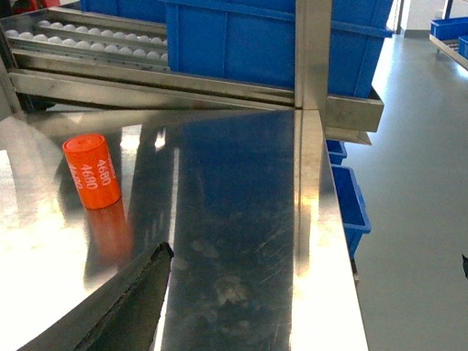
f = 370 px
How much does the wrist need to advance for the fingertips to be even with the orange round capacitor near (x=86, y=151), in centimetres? The orange round capacitor near (x=86, y=151): 29.7 centimetres.
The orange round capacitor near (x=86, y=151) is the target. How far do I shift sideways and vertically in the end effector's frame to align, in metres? The alignment correction needed for the orange round capacitor near (x=86, y=151) in the gripper's frame is 0.241 metres to the left and 0.123 metres down.
